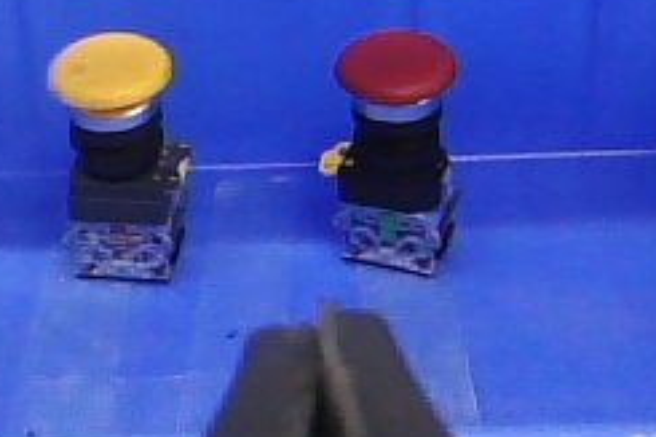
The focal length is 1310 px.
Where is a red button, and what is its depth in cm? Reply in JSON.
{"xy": [394, 68], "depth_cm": 39.6}
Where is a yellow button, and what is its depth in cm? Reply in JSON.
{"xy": [116, 68], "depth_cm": 39.6}
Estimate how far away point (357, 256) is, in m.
0.425
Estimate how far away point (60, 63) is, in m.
0.400
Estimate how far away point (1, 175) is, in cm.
47.7
